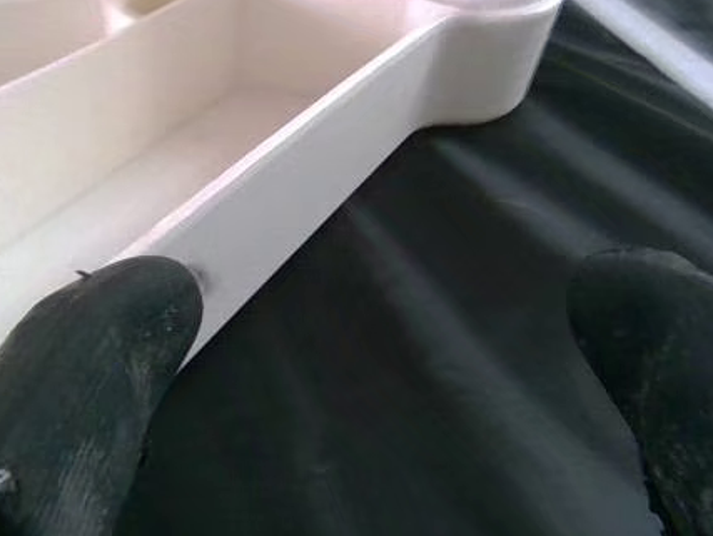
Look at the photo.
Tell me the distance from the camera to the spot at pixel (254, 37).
The z-distance from the camera to the spot at pixel (254, 37) is 24cm.
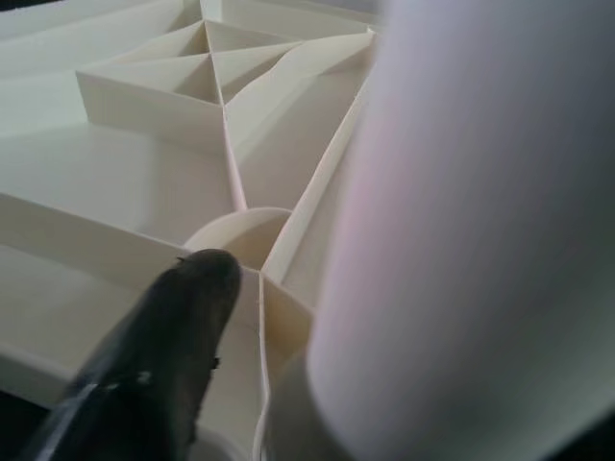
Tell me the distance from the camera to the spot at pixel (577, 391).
The z-distance from the camera to the spot at pixel (577, 391) is 7cm.
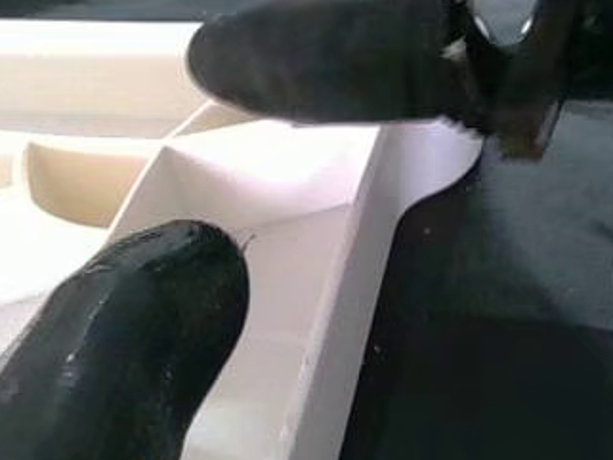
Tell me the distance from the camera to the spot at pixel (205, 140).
The z-distance from the camera to the spot at pixel (205, 140) is 18cm.
